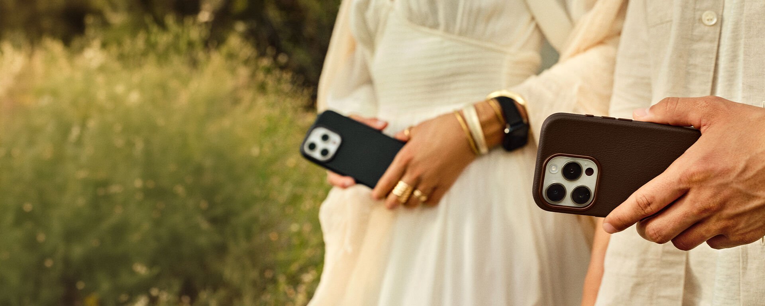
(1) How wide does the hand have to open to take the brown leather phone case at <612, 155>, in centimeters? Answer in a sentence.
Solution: The brown leather phone case at <612, 155> is roughly 6.8 cm across.
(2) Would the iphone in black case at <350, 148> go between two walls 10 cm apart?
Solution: Yes.
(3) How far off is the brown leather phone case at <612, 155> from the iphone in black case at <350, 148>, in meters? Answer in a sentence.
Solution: The distance from the iphone in black case at <350, 148> to the brown leather phone case at <612, 155> is 0.345 m.
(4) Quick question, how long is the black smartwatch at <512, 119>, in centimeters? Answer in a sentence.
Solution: Measured end to end, the black smartwatch at <512, 119> is approximately 6.0 cm.
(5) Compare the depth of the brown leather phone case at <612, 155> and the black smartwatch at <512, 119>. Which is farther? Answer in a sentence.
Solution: Of the brown leather phone case at <612, 155> and the black smartwatch at <512, 119>, the one with the larger depth is the black smartwatch.
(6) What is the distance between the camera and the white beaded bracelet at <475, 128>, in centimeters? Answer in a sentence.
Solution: The estimated depth of the white beaded bracelet at <475, 128> from the camera is 78.2 cm.
